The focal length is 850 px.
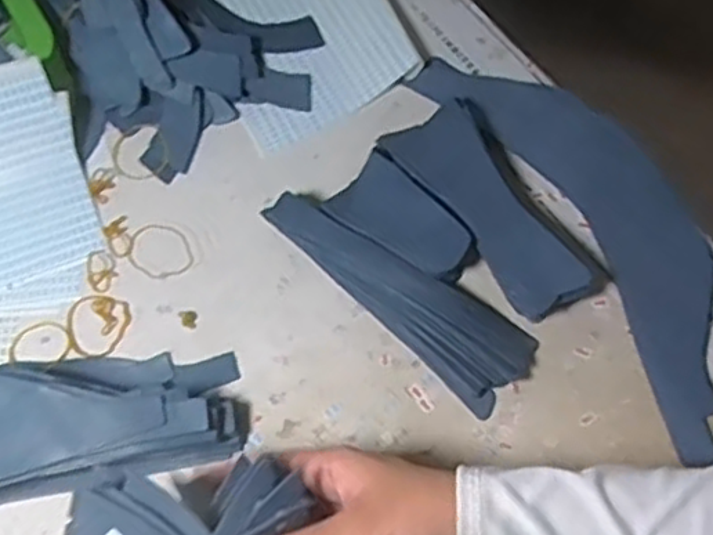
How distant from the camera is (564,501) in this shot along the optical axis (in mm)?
384

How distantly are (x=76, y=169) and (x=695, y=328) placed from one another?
1.355 ft

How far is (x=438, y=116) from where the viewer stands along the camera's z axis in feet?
1.817

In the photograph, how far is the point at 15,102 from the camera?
22.03 inches

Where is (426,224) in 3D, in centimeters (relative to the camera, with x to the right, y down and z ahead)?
(4.4, -2.7, 52.9)

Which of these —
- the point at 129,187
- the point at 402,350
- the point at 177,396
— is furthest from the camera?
the point at 129,187

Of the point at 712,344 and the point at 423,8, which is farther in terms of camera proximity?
the point at 423,8

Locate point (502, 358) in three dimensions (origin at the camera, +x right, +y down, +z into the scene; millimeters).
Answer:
(87, 54, 503)

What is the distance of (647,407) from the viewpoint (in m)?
0.502

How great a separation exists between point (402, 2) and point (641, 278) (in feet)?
0.883

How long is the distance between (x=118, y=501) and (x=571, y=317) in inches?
11.72

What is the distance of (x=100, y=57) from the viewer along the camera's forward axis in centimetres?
59.2

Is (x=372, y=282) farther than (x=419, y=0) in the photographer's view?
No

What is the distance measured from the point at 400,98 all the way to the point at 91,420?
0.296 m

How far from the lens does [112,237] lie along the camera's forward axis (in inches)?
22.20

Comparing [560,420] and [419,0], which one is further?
[419,0]

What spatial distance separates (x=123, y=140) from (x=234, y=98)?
3.22 inches

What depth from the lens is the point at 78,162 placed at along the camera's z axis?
0.574 meters

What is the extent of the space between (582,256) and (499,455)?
0.458 ft

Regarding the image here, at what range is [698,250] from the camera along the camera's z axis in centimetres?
53.3

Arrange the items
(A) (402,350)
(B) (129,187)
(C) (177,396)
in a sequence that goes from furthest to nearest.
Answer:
(B) (129,187)
(A) (402,350)
(C) (177,396)

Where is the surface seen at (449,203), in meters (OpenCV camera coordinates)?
(0.058, -0.040, 0.530)

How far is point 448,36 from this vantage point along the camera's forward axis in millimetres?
613
